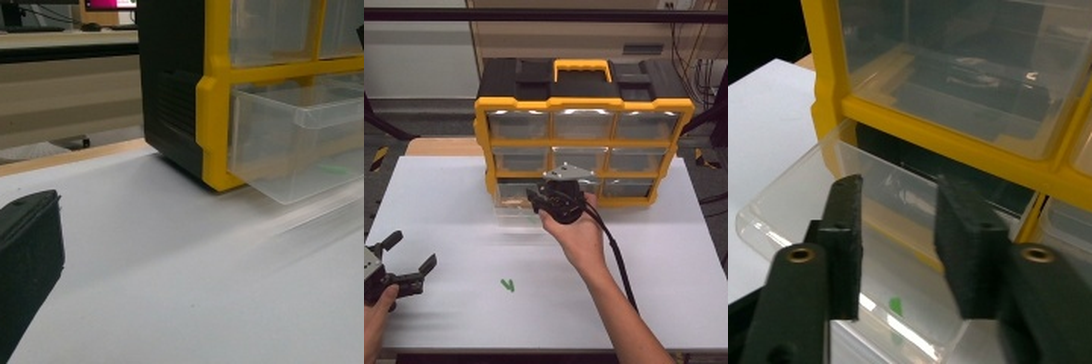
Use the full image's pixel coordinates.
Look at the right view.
Input: The surface at (x=734, y=195) is how far from the camera? Report lengths in metres. Return JSON.
Output: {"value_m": 0.300}
Input: Where along the depth axis is the surface at (x=1056, y=76), counting from the camera? Report lengths in metres. Return JSON.
Output: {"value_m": 0.130}
Input: What depth does the camera see the drawer @ (x=793, y=205) at? Report lengths in metres. Return JSON.
Output: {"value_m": 0.173}
Input: Compare the depth of the surface at (x=734, y=39) and the surface at (x=1013, y=298). Which is farther? Return JSON.
Output: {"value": "surface at (x=734, y=39)"}
Input: So how far away from us is the surface at (x=938, y=275) in this picture? Report lengths in metres. Return JSON.
Output: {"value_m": 0.243}
